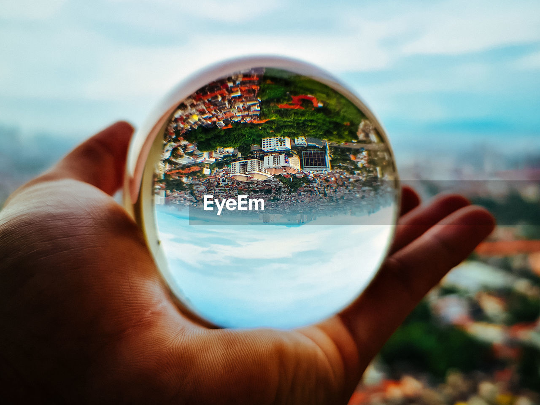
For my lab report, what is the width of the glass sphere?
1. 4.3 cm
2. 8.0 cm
2
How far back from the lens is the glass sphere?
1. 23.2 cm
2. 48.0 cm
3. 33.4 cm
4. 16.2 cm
4
